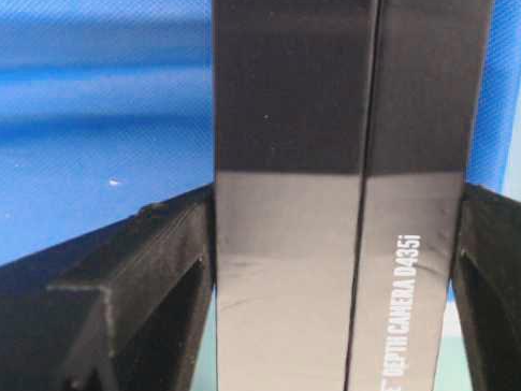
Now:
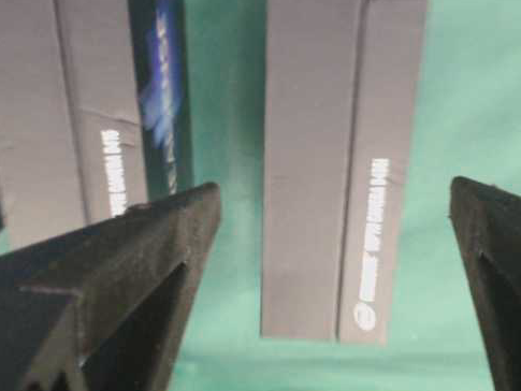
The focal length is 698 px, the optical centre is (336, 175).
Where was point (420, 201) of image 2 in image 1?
out of view
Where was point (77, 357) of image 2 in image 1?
on the gripper
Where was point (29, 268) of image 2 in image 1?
on the gripper
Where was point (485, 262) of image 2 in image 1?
on the gripper
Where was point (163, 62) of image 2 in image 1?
out of view
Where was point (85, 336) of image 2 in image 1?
on the gripper
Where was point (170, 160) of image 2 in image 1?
out of view
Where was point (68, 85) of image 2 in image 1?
out of view
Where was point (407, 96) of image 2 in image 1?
out of view
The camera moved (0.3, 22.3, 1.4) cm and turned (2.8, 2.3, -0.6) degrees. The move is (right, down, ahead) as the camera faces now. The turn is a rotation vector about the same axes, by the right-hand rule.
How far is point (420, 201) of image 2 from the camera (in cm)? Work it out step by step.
Same point in image 1: out of view, so can't triangulate
Depth by eye ≈ 35.6 cm
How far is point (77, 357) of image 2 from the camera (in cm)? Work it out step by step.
Same point in image 1: it moves with the camera, so can't triangulate
Depth by eye ≈ 9.5 cm
